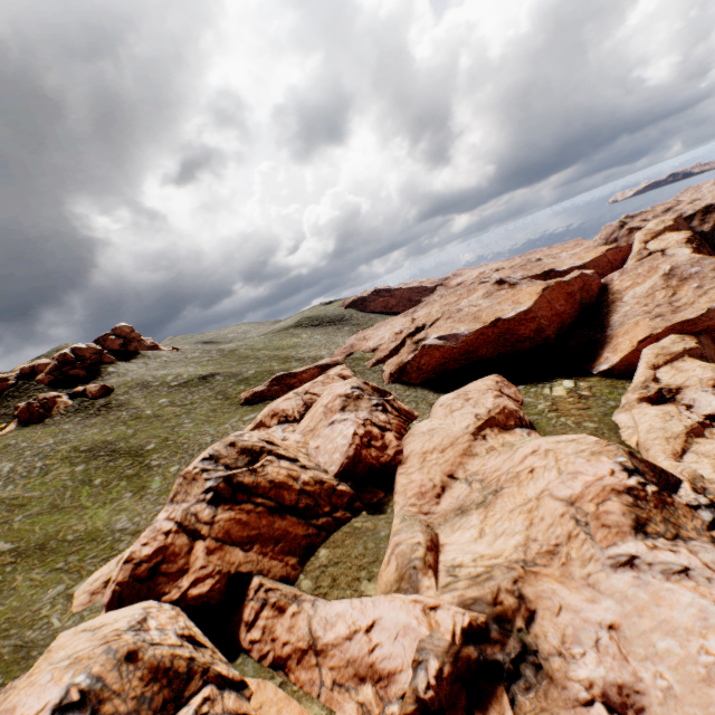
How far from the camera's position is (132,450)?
139 feet

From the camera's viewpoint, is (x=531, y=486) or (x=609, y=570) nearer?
(x=609, y=570)

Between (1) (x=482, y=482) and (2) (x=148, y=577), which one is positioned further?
(1) (x=482, y=482)

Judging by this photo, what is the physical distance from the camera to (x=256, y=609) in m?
21.1

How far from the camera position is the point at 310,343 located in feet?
253

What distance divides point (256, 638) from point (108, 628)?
745 centimetres

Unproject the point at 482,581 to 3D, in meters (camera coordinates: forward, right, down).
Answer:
(19.17, 6.68, 12.01)

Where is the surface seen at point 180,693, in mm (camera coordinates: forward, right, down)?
(15539, -7697, 14592)

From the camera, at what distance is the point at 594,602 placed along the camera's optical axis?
54.8 feet

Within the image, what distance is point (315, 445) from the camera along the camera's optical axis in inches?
1411

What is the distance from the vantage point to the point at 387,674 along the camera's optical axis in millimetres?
16672

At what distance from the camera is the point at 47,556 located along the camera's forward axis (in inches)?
1094

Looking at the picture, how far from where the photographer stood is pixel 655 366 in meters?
37.2

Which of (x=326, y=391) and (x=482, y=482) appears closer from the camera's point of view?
(x=482, y=482)

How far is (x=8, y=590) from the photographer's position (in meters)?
25.2

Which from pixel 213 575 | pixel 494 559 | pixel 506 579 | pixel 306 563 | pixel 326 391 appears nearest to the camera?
pixel 506 579

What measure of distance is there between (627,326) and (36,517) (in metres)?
67.6

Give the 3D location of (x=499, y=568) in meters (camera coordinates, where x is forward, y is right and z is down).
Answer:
(19.61, 7.81, 11.55)

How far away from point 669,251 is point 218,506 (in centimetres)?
8158

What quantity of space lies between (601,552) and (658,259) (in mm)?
56817

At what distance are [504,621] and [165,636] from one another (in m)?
16.4

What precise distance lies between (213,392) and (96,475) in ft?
68.3

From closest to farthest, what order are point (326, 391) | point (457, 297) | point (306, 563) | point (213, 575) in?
1. point (213, 575)
2. point (306, 563)
3. point (326, 391)
4. point (457, 297)
